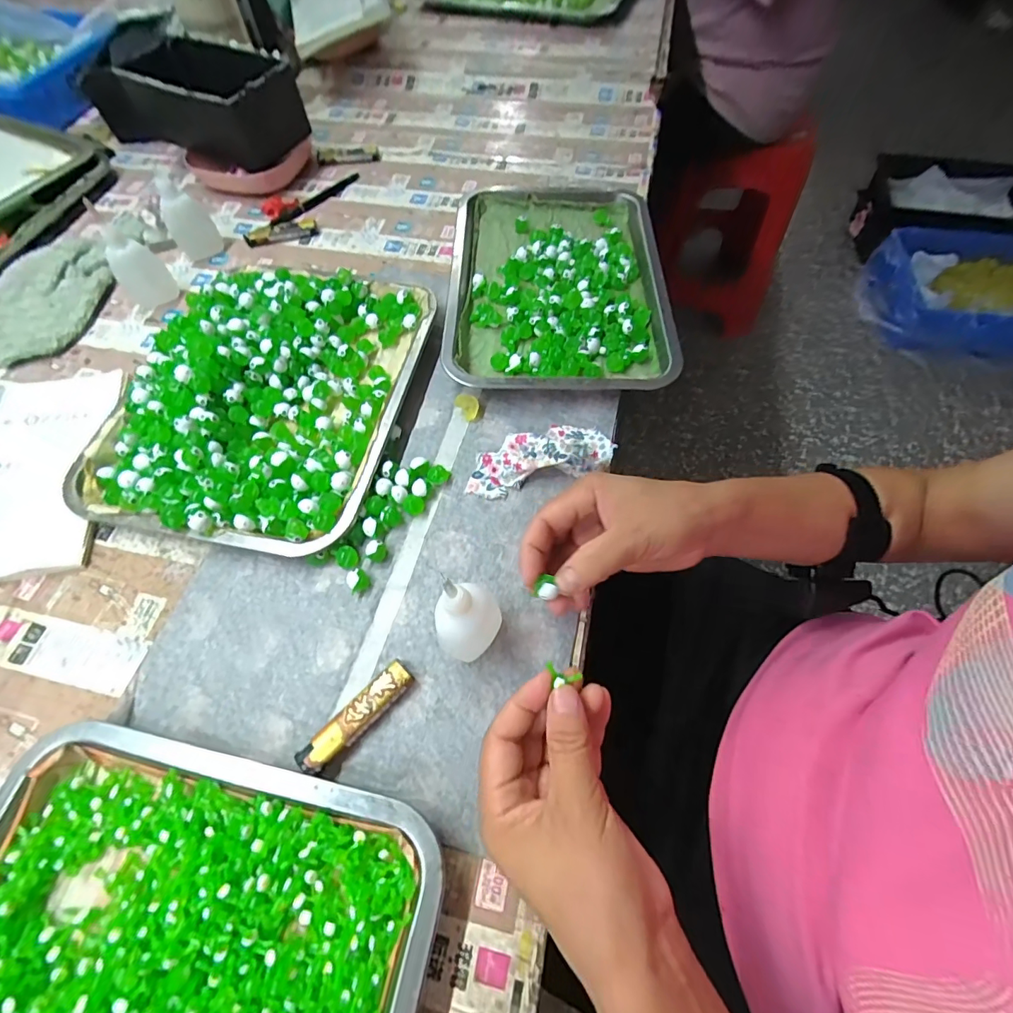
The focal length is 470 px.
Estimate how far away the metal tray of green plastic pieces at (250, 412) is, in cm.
40.4
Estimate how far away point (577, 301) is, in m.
0.458
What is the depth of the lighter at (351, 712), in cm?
29.3
